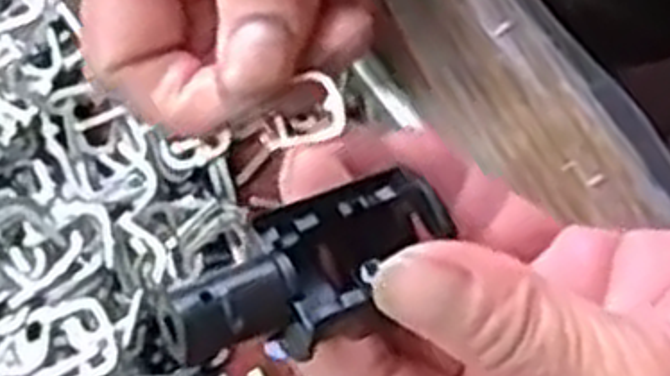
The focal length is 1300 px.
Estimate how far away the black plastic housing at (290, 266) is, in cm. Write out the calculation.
Opposite edges: (168, 344), (446, 205)
Physical span ≈ 5.6 cm
Apparent span = √((446 − 168)² + (344 − 205)²) = 311 px
Depth = focal length × physical span ÷ apparent span = 1300 × 5.6 ÷ 311 = 23.4 cm
